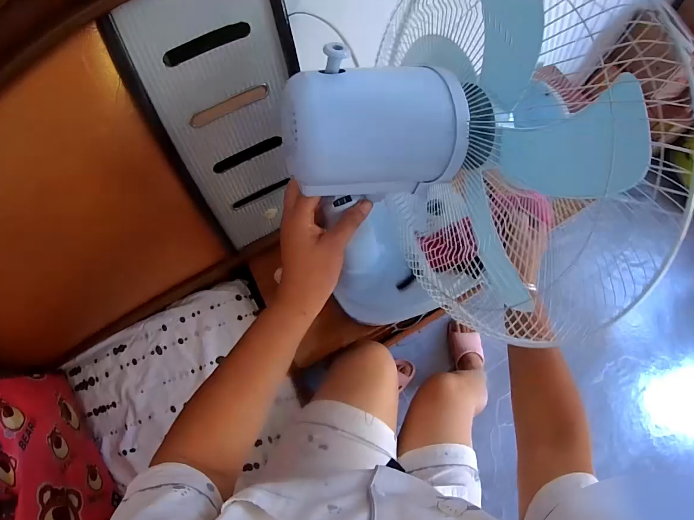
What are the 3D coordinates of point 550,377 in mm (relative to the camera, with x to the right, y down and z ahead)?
(230, 131, 352)

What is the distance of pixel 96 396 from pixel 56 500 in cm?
27.5

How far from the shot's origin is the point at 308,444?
1.566ft

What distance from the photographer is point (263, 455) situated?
55.8 centimetres

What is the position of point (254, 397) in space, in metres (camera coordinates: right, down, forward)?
(-0.090, 0.132, 0.326)

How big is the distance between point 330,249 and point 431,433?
39.3 centimetres

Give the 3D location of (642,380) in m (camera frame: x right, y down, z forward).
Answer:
(1.209, 0.474, 1.070)

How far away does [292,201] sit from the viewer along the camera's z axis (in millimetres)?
345

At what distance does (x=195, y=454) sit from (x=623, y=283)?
158.6 cm

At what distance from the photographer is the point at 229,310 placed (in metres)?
0.645

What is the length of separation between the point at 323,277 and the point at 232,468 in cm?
21.5

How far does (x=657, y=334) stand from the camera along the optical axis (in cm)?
120.4

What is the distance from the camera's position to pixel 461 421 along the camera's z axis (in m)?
0.573

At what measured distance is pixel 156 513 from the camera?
0.191 m

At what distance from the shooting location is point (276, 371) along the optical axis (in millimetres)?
345

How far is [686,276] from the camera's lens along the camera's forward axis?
1439 mm
